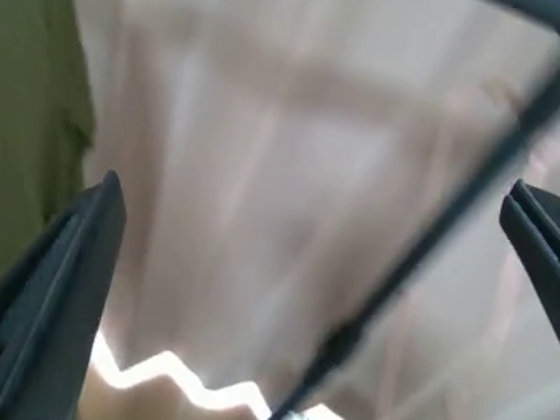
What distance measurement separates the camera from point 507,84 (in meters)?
0.588

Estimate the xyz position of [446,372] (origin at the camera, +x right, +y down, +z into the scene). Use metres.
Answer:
(0.332, 0.324, 1.032)

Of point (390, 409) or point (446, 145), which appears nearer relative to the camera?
point (446, 145)

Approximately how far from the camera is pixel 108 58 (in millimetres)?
598

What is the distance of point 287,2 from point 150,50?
16.2cm

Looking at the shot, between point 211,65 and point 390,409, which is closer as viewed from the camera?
point 211,65

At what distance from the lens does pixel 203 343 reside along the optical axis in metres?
1.087

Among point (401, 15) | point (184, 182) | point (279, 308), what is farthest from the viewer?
point (279, 308)

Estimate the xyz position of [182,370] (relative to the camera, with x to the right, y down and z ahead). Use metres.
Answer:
(-0.208, 0.348, 1.119)

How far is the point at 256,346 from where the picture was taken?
42.90 inches

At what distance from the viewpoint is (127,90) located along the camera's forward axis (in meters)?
0.626

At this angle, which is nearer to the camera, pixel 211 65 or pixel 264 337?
pixel 211 65

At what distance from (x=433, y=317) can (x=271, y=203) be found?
39.2 cm

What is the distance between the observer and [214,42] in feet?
1.883

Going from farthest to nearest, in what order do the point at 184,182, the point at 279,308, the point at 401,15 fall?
the point at 279,308
the point at 184,182
the point at 401,15

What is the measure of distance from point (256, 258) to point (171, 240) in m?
0.140

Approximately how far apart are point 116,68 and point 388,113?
12.73 inches

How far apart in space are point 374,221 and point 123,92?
391 millimetres

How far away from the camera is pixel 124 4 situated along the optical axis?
0.545 m

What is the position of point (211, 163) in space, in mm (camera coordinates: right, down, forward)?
(-91, -62, 704)

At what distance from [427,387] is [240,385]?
39.8 centimetres

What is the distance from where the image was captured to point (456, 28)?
53.8cm

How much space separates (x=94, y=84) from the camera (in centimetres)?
63.0
